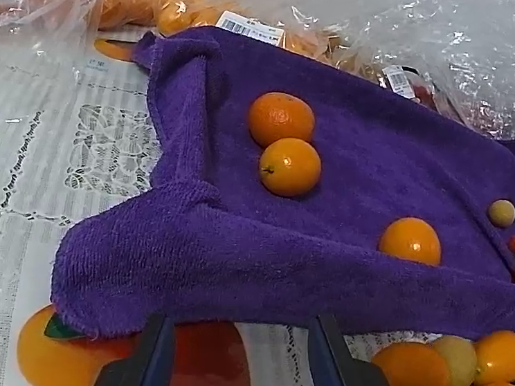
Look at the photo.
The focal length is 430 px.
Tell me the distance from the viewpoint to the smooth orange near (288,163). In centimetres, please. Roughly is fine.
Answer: 21
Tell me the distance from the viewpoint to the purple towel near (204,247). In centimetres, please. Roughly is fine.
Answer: 14
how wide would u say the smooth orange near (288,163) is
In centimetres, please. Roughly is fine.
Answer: 3
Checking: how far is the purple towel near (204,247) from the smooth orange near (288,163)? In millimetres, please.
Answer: 87
